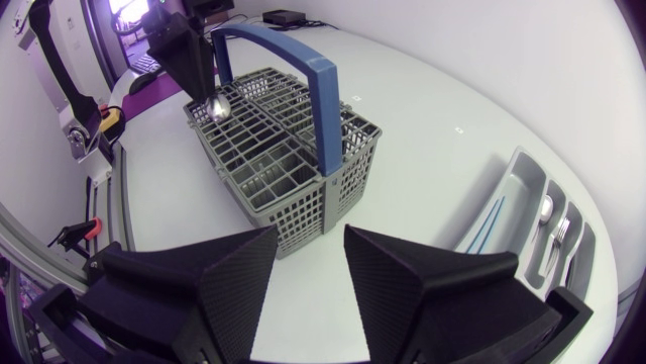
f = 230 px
Guess how far the point at <396, 198> is from the lens. Answer in m. No need to be exact.
Answer: about 0.31 m
Guess how far the basket at <304, 216> is from the lens. Answer in m. No need to be exact.
Answer: about 0.21 m
Guess how far the point at <387, 41> is from the lens. Answer in m. No need to be exact.
Answer: about 0.72 m
Guess how far the point at <432, 141> is from the lens. Answer in m. No need to be exact.
Answer: about 0.39 m
Guess how far the point at <327, 301> is from the lens. Answer in m. No need to be exact.
Answer: about 0.22 m
